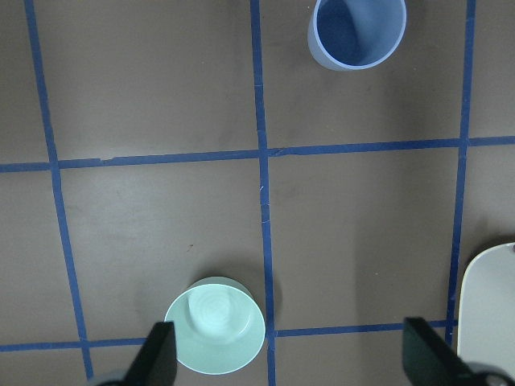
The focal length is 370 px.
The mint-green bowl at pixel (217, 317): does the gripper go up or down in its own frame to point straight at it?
Down.
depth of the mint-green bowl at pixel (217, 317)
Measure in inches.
About 18.9 in.
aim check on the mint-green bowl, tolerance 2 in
No.
